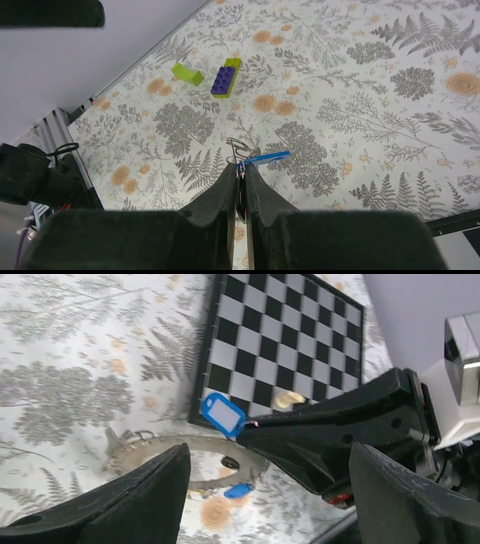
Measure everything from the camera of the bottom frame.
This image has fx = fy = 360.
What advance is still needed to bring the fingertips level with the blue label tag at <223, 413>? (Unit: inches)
around 3.4 in
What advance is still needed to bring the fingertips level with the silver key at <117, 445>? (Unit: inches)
around 5.7 in
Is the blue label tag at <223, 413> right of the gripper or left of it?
left
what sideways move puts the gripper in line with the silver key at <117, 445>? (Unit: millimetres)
left: 177 mm
